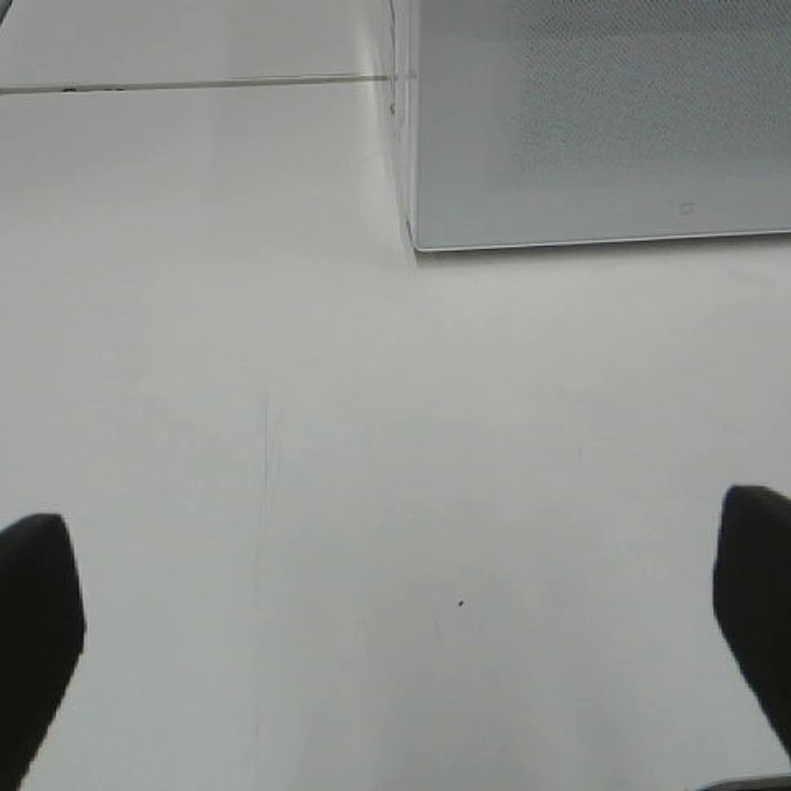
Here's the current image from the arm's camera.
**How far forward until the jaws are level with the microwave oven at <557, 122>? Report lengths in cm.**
38.1 cm.

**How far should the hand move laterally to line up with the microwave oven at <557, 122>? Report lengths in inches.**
Right 3.7 in.

